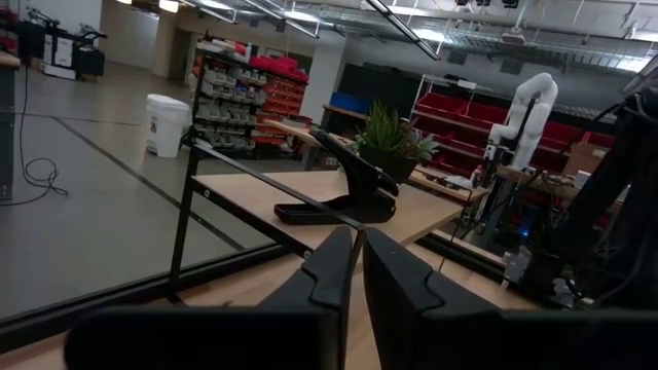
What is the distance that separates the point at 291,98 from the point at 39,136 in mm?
2582

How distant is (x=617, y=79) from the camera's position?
370.8cm

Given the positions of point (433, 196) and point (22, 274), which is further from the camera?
point (22, 274)

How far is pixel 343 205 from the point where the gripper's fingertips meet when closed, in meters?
0.244

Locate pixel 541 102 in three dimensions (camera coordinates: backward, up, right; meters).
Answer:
(-2.006, 0.523, 1.277)

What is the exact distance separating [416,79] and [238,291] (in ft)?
14.816

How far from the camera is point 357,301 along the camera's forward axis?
0.468 metres

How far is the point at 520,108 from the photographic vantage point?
218.7cm

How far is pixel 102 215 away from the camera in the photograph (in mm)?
1907

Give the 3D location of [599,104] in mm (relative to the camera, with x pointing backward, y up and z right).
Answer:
(-3795, 968, 3097)

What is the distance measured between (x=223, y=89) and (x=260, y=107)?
52.0 cm

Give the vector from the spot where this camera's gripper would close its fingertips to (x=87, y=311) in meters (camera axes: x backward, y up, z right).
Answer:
(-0.209, -0.101, -0.246)

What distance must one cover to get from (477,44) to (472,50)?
8.9 cm

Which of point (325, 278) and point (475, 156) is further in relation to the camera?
point (475, 156)

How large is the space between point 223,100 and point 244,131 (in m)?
0.444

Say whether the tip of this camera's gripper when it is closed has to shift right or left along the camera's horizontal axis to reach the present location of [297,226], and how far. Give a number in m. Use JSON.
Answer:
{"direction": "left", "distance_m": 0.040}

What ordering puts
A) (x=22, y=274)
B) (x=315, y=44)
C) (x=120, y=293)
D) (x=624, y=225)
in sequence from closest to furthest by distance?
(x=120, y=293) → (x=624, y=225) → (x=22, y=274) → (x=315, y=44)

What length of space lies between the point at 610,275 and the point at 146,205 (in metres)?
2.348

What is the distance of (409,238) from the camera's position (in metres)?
0.356

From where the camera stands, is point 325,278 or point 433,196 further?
point 433,196

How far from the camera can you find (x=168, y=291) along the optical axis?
1.240 feet

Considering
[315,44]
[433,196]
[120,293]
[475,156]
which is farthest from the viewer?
[315,44]

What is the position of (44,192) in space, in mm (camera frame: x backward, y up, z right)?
(-1959, -27, -1707)

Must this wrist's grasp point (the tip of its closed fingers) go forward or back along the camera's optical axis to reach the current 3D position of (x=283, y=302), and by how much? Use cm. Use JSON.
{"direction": "back", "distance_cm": 5.1}

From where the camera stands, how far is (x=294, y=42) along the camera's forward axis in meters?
4.435

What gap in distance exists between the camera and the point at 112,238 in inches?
67.66

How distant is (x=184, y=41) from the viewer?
4.343 metres
